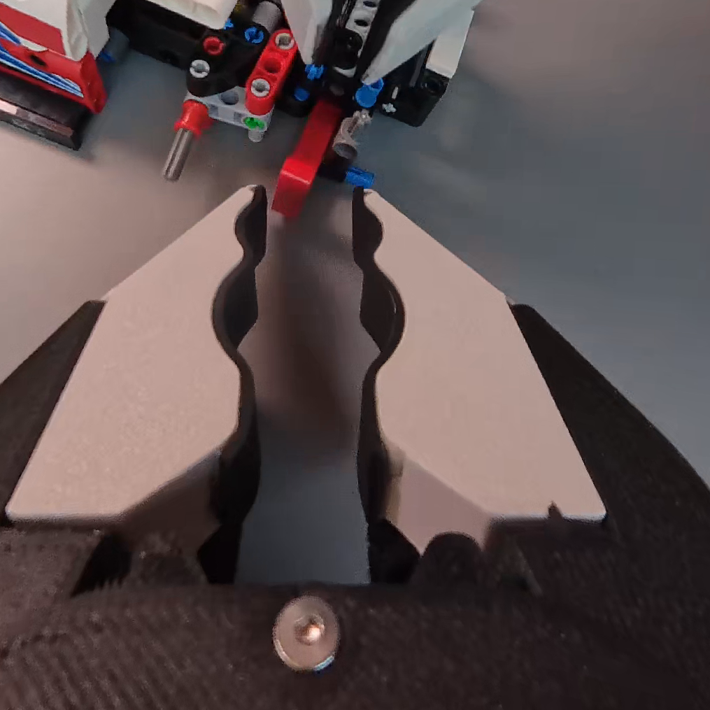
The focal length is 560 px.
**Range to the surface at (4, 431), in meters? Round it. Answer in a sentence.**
Measured from the camera, the surface at (4, 431) is 0.07 m away.

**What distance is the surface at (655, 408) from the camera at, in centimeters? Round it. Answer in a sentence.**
The depth of the surface at (655, 408) is 17 cm.

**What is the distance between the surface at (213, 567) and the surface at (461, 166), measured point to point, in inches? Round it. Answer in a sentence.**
distance from the surface at (213, 567) to the surface at (461, 166) is roughly 5 in

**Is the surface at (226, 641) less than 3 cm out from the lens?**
no

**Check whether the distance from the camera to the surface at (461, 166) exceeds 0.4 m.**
no

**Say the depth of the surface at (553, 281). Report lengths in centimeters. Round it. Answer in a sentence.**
The camera is separated from the surface at (553, 281) by 17 cm.

